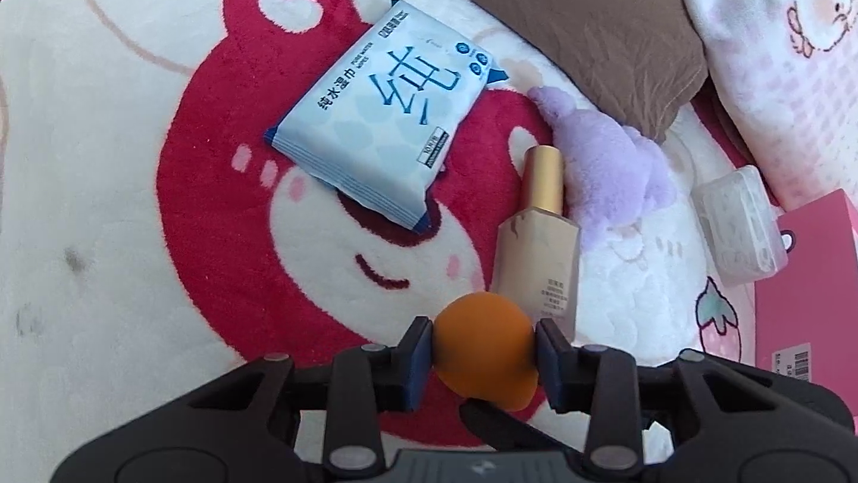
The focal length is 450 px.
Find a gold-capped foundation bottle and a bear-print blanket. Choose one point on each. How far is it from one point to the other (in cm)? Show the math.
Gold-capped foundation bottle: pixel (539, 239), depth ≈ 21.7 cm
Bear-print blanket: pixel (119, 156), depth ≈ 14.2 cm
Gap across the image ≈ 18.6 cm
Depth gap = 21.7 - 14.2 = 7.5 cm
Total distance = √(gap across the image² + depth gap²) = √(18.6² + 7.5²) = 20.1 cm
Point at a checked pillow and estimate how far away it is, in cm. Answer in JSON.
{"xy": [822, 37], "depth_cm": 26.9}
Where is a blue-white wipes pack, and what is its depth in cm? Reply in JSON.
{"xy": [381, 120], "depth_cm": 19.8}
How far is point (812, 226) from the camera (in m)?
0.321
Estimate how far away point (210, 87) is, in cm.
17.4
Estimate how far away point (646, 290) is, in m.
0.281
